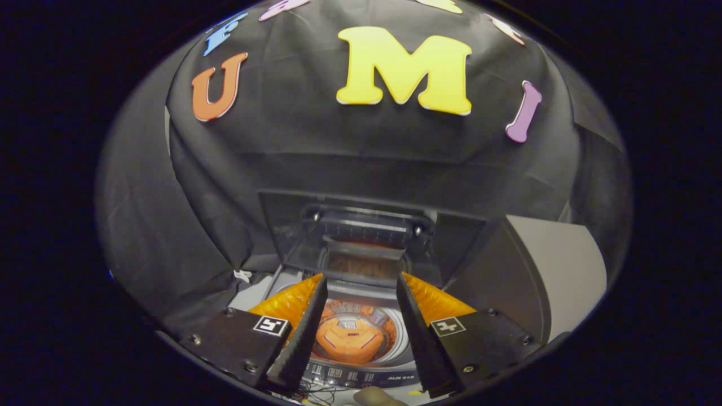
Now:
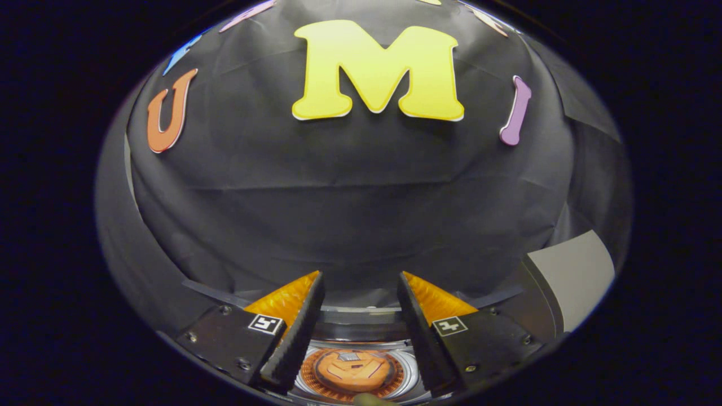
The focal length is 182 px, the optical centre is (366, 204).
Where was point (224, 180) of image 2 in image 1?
[269, 145]
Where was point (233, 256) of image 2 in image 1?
[260, 215]
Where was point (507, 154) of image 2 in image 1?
[514, 149]
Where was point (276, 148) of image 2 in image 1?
[319, 123]
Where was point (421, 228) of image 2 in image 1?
[429, 202]
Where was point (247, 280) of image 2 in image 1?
[266, 244]
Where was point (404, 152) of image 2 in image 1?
[420, 136]
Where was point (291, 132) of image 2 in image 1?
[333, 112]
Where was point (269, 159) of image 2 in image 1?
[313, 132]
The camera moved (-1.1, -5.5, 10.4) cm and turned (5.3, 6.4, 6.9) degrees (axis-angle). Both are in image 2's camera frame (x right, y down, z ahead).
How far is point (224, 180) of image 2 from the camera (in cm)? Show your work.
Match in image 1: (269, 145)
Lens distortion: too large to triangulate
Depth by eye ≈ 36.1 cm
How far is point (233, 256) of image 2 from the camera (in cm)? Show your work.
Match in image 1: (260, 215)
Lens distortion: too large to triangulate
Depth by eye ≈ 53.4 cm
